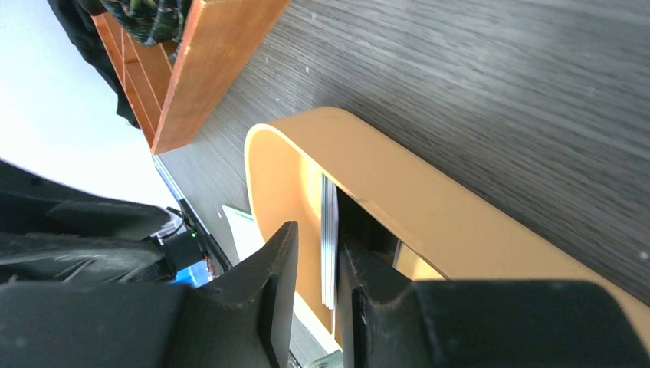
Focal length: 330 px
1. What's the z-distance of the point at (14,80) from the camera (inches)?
~22.1 in
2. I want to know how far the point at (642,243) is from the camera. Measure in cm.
~8.7 cm
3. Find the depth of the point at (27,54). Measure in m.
~0.552 m
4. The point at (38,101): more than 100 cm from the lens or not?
no
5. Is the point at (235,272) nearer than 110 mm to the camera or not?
yes
